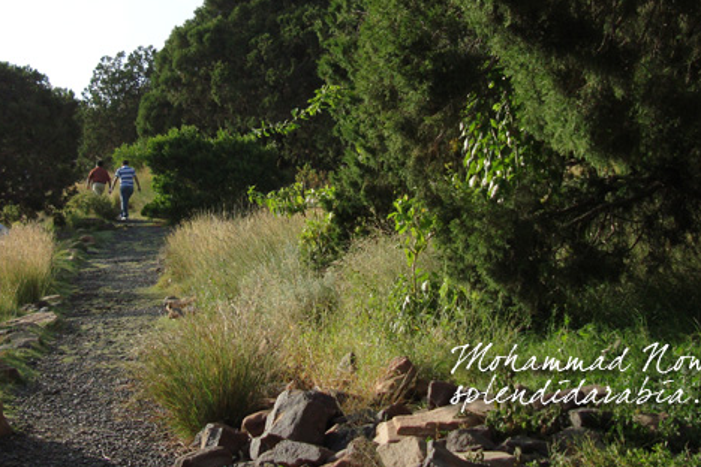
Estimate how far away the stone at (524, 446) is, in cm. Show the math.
Opposite edges: (502, 442), (548, 452)
Physical span ≈ 23.9 cm
Span in the image = √((548 − 502)² + (452 − 442)²) = 47 px
Focal length ≈ 890 px
Depth = focal length × physical span ÷ span in the image = 890 × 23.9 ÷ 47 = 452.6 cm
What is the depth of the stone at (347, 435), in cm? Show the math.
Opposite edges: (324, 442), (375, 426)
Physical span ≈ 31.3 cm
Span in the image = √((375 − 324)² + (442 − 426)²) = 53 px
Depth = focal length × physical span ÷ span in the image = 890 × 31.3 ÷ 53 = 525.6 cm
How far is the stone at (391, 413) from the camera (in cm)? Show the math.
Opposite edges: (375, 419), (410, 408)
Physical span ≈ 21.9 cm
Span in the image = √((410 − 375)² + (419 − 408)²) = 37 px
Depth = focal length × physical span ÷ span in the image = 890 × 21.9 ÷ 37 = 526.8 cm
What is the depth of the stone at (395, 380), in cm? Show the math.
Opposite edges: (409, 358), (380, 403)
Physical span ≈ 34.6 cm
Span in the image = √((409 − 380)² + (403 − 358)²) = 54 px
Depth = focal length × physical span ÷ span in the image = 890 × 34.6 ÷ 54 = 570.3 cm
